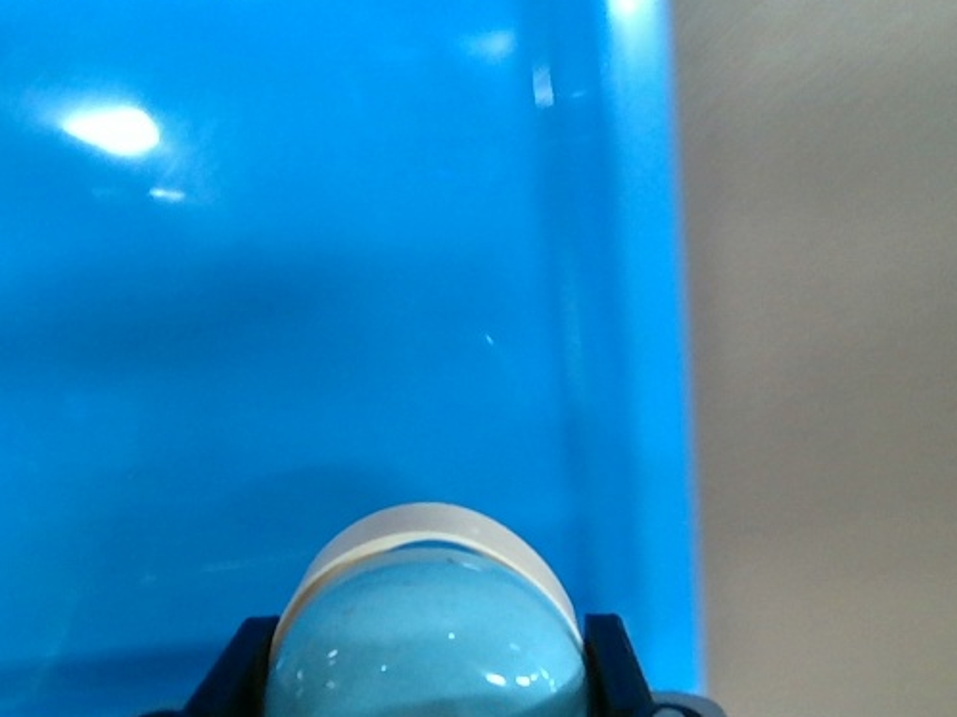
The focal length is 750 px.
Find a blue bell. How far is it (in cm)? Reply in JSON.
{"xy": [430, 698], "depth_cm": 11.6}
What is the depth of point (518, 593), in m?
0.13
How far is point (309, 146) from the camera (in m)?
0.19
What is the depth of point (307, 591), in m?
0.14
